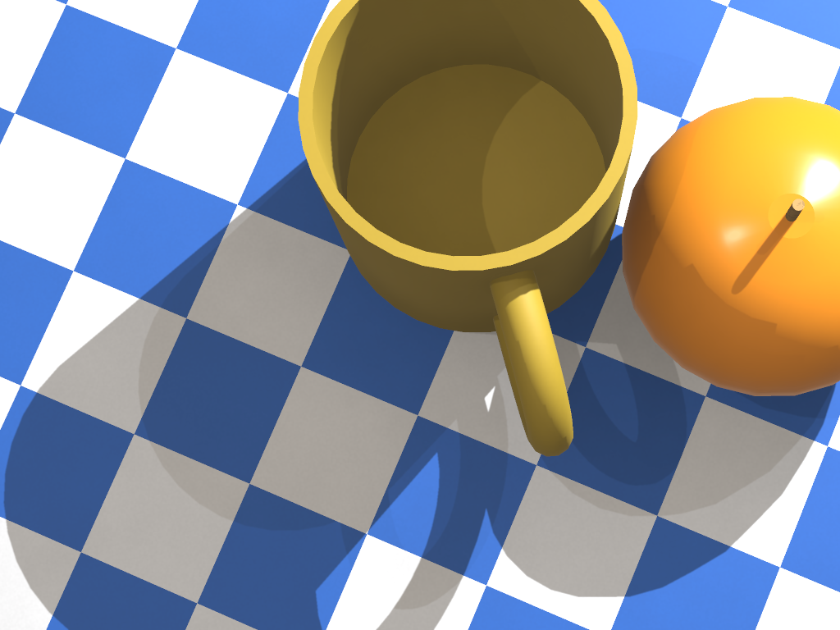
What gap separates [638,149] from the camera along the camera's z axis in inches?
17.81

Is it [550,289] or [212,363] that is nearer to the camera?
[550,289]

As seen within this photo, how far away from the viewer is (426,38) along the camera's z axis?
0.428 m

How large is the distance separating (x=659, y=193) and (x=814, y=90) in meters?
0.076

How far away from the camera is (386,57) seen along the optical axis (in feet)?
1.398

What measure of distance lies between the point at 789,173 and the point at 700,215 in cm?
2.1

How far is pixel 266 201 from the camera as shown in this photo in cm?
45.6

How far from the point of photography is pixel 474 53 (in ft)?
1.463

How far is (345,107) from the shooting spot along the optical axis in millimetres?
423

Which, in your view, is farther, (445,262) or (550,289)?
(550,289)

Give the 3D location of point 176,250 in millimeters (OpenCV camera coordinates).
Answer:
(-61, -16, 455)

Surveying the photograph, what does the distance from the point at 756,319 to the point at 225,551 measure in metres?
0.142

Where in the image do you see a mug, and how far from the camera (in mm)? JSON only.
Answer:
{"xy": [475, 166], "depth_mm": 450}

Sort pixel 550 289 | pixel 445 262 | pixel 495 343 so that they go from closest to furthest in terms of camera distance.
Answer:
pixel 445 262
pixel 550 289
pixel 495 343

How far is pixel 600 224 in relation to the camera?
0.391 m

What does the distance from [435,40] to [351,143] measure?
1.33 inches

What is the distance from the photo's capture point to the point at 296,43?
46.2 centimetres

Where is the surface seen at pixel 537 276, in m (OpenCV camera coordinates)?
(0.025, -0.008, 0.391)
